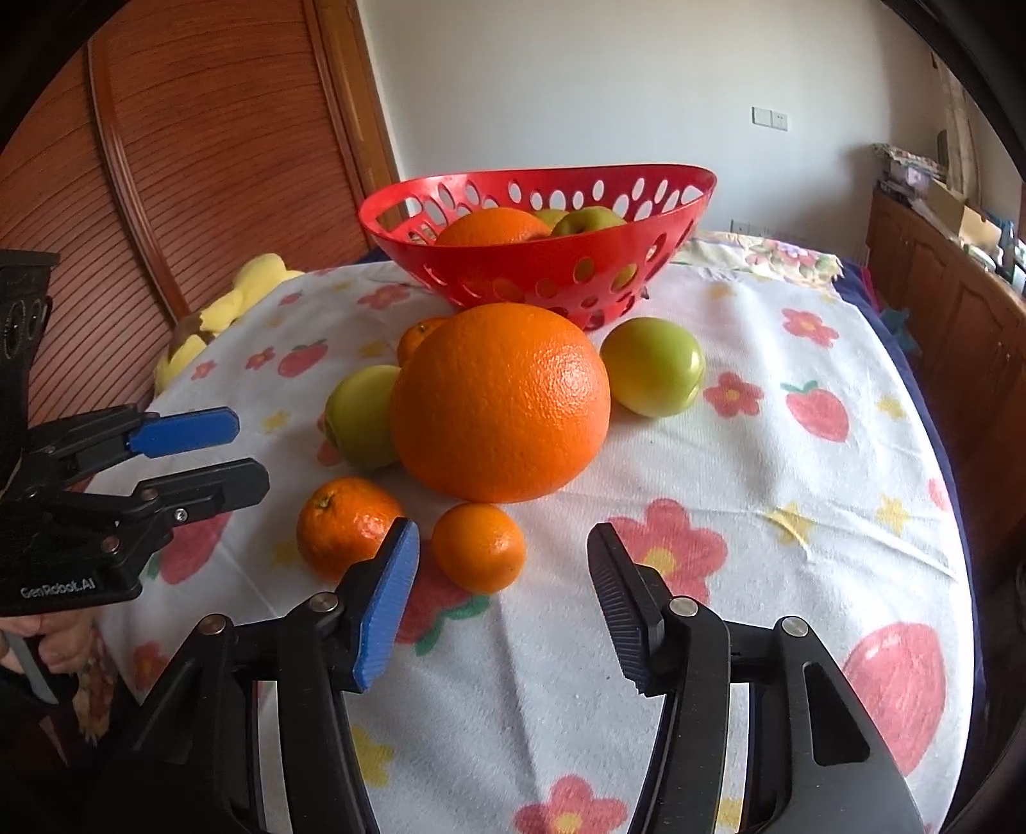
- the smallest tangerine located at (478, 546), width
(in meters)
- 0.032 meters
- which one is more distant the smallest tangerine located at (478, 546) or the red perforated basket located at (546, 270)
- The red perforated basket
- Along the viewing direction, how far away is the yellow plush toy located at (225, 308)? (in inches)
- 21.5 inches
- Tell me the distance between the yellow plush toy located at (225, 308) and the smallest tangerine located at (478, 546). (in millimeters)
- 677 millimeters
